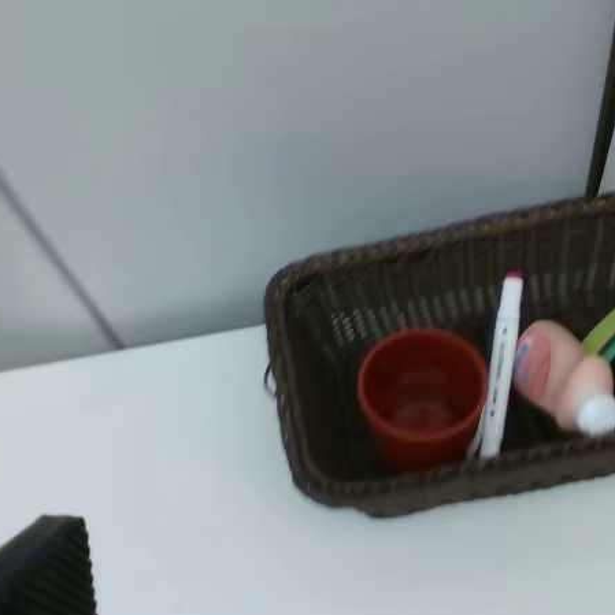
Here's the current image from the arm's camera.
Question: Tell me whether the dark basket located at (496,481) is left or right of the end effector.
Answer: I'd say right.

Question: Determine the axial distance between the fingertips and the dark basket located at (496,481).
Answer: Estimated 31.5 cm.

